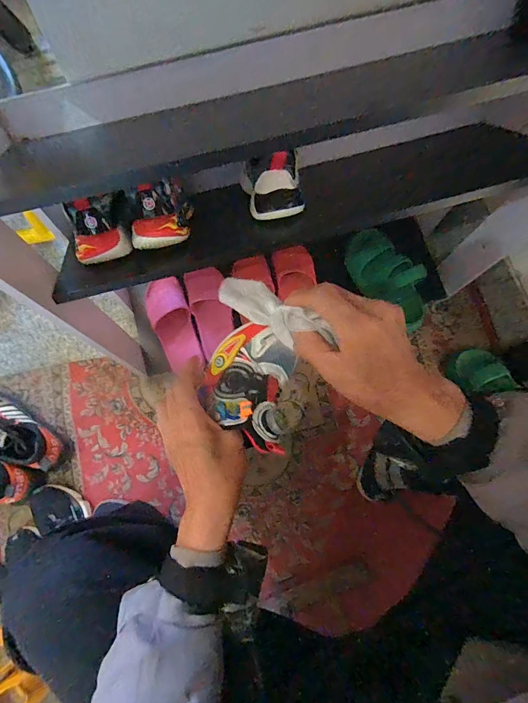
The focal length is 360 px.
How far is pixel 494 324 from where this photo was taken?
32.50 inches

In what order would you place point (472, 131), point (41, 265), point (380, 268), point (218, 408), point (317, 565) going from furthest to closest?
point (380, 268) > point (317, 565) > point (472, 131) > point (41, 265) > point (218, 408)

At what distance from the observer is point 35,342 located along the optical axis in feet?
2.687

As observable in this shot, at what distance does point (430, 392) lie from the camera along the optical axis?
0.969 ft

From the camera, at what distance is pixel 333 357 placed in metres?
0.295

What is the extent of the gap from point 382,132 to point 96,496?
3.086 ft

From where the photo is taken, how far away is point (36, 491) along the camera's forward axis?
0.694 meters

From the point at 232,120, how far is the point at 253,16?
16.3 cm

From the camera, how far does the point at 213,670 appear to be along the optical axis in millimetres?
274

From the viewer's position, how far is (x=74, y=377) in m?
0.787

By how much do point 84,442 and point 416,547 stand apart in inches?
28.35

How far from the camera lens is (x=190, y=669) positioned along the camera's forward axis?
0.260 metres

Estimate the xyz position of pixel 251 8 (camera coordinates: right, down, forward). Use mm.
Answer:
(-25, -605, 677)

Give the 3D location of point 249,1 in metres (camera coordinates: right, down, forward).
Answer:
(-0.030, -0.612, 0.673)

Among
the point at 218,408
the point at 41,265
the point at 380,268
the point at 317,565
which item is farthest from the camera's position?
the point at 380,268

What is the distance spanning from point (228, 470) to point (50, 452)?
21.67 inches

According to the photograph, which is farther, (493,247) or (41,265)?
(493,247)

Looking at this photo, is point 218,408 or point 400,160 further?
point 400,160

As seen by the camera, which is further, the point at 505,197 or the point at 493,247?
the point at 493,247

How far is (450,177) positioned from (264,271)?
38.6 cm

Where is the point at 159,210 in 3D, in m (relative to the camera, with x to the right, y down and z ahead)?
(-0.133, -0.176, 0.458)

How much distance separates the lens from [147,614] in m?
0.273

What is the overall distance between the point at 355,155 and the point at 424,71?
0.578 ft
